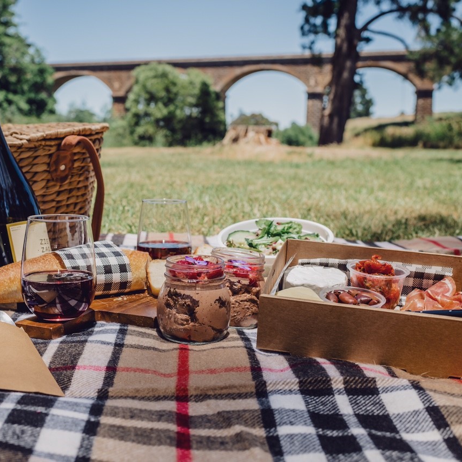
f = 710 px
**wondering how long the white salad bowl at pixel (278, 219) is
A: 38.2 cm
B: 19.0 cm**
B

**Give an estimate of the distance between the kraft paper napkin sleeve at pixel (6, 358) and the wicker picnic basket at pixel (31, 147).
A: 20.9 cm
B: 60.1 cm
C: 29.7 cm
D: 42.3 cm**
D

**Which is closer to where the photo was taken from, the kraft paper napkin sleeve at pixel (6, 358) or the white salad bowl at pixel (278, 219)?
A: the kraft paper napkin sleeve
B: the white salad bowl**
A

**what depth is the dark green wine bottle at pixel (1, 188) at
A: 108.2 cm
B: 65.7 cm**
A

